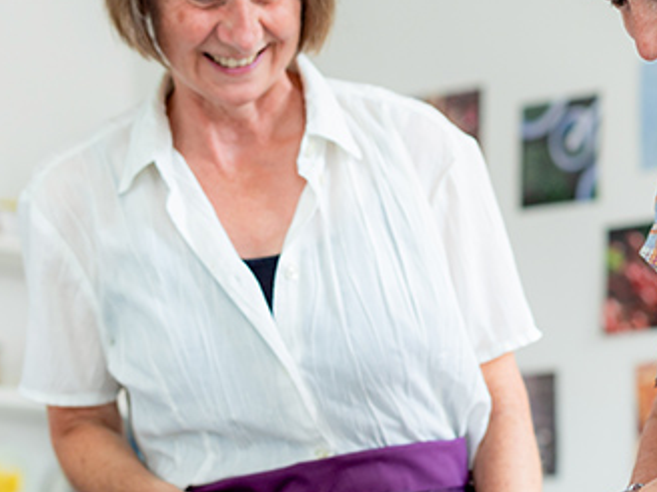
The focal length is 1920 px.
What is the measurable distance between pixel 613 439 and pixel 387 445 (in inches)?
75.7

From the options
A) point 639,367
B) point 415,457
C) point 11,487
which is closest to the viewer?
point 415,457

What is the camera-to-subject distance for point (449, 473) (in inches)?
86.9

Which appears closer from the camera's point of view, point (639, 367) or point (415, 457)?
point (415, 457)

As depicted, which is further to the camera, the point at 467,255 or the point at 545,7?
the point at 545,7

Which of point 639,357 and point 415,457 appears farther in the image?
point 639,357

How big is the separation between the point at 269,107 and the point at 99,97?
9.66 ft

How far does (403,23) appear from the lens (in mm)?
4605

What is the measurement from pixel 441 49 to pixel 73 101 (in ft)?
3.85

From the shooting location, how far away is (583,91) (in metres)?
4.18

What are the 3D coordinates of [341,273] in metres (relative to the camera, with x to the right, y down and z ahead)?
(0.02, 0.03, 2.23)

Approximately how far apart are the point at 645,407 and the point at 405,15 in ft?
3.90

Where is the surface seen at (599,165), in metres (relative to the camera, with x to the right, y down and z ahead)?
(0.59, -0.18, 4.14)

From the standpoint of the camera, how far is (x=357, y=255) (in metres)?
2.23

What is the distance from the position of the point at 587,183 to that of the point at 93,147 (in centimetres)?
198

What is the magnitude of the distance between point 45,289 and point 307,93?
1.29ft

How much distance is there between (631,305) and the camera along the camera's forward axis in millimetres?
4039

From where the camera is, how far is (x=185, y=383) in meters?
2.23

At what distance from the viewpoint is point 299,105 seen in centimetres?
239

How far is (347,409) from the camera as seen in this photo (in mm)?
2205

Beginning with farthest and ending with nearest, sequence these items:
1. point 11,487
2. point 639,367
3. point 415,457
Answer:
point 11,487 > point 639,367 > point 415,457

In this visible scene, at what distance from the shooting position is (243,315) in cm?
222

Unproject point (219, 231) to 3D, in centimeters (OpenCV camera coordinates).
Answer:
(-13, -2, 226)
